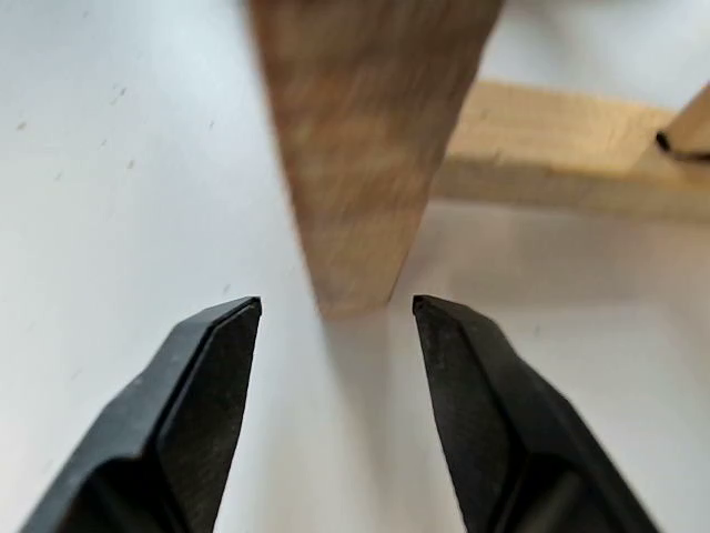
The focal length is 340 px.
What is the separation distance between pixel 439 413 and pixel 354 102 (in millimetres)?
75

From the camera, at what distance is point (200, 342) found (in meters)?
0.066

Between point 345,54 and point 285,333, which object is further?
point 285,333

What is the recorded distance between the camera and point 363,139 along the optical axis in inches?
2.03

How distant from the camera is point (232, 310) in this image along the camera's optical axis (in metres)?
0.081

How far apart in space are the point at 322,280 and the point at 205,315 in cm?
3.0

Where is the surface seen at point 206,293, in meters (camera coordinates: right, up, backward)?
(-0.048, -0.003, -0.115)

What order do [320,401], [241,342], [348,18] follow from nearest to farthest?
[348,18]
[241,342]
[320,401]

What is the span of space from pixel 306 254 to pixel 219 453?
0.046 metres

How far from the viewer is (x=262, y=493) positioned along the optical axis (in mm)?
95

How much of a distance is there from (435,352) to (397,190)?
0.150 ft

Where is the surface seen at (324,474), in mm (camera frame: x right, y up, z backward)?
(-7, -55, -98)

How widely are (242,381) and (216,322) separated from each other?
0.066 feet

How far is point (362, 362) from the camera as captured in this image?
0.112 m

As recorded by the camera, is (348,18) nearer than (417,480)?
Yes

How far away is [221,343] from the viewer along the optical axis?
71mm

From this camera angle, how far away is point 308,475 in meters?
0.098

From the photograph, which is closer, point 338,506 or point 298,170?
point 298,170

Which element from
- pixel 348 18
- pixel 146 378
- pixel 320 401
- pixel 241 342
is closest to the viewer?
pixel 348 18

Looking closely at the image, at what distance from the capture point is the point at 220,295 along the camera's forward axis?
115 millimetres

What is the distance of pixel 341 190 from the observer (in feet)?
0.199

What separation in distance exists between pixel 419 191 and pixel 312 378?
0.071 m

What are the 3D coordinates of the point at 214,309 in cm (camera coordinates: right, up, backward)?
(-3.2, -0.6, -8.2)
